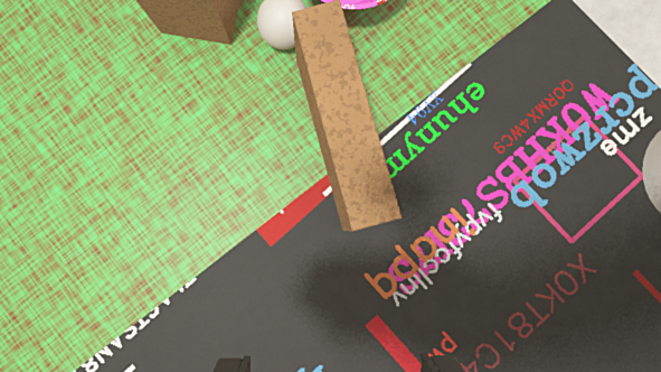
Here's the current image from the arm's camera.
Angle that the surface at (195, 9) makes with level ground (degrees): 90
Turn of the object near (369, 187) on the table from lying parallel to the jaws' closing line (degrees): 76
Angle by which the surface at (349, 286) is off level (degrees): 0
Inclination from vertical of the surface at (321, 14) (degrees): 90
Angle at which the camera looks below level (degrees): 84
